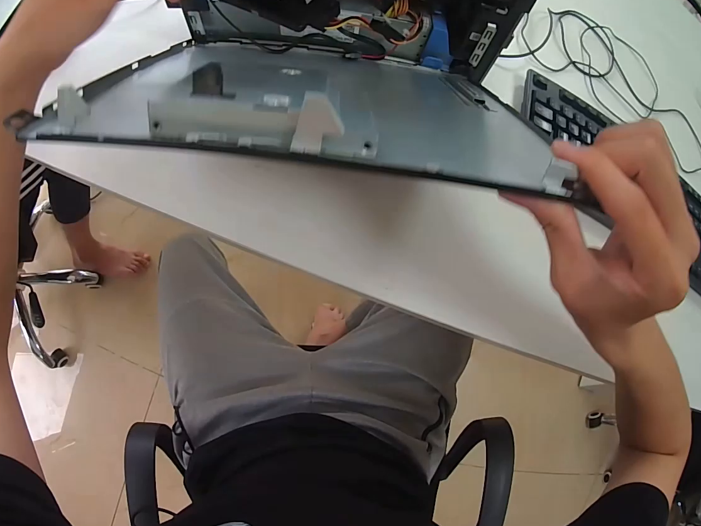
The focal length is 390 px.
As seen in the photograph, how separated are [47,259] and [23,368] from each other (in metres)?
0.399

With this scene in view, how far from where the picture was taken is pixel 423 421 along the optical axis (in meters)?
0.509

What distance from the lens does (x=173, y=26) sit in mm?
377

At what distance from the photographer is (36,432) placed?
2.774 feet

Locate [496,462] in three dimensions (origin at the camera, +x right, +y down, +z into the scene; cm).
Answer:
(23.2, 29.5, 49.2)

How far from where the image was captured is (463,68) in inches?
13.58

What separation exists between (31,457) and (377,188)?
36.6cm

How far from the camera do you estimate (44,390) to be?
890 millimetres

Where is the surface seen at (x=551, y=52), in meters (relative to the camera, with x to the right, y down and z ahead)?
(0.284, -0.260, 0.406)

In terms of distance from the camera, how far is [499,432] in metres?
0.516

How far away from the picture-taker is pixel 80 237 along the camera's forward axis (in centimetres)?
84.5

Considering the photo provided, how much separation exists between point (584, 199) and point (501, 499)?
0.523m

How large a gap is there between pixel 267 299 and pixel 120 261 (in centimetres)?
44.4

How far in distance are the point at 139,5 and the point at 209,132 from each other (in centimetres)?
40.3

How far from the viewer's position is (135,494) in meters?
0.410

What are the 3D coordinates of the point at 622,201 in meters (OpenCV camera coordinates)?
(0.118, -0.021, 0.133)

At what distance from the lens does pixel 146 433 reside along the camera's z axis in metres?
0.463
